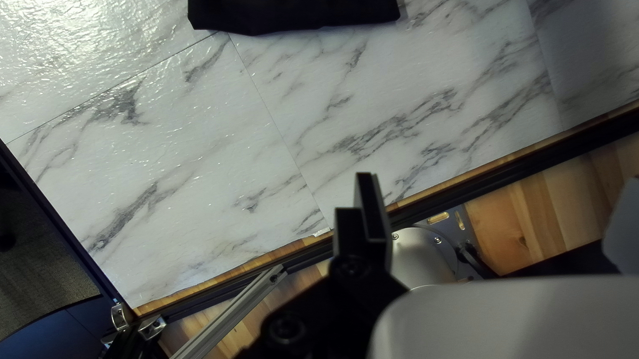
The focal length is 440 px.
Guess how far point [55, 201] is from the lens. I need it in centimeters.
Roughly 55.1 cm.

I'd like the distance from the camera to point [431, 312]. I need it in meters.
Roughly 0.075 m from the viewpoint.

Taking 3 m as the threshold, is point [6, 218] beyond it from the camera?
No.

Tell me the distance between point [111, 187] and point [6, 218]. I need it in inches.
Roughly 51.9 in in a straight line.

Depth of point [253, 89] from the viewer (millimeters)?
Maybe 503 mm.

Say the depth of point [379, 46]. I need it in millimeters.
Around 487 mm.

